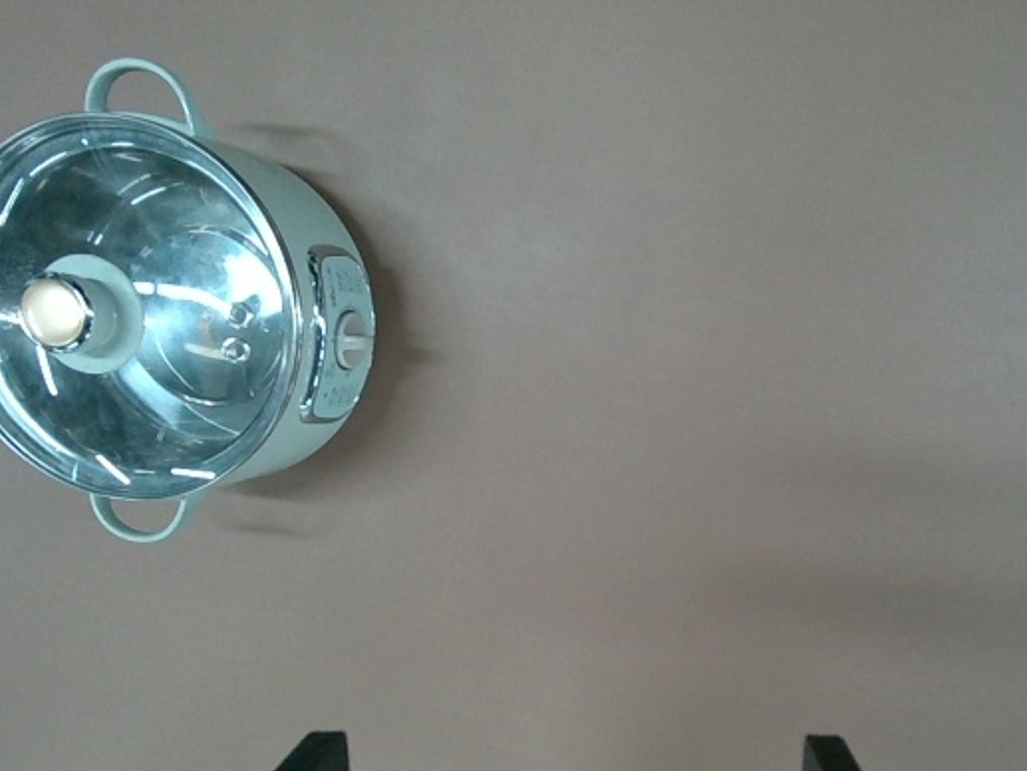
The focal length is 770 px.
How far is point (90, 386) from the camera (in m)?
0.533
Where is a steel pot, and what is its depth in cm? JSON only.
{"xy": [177, 312], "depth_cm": 56.2}
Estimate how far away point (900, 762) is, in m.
0.646
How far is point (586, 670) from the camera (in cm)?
65.3
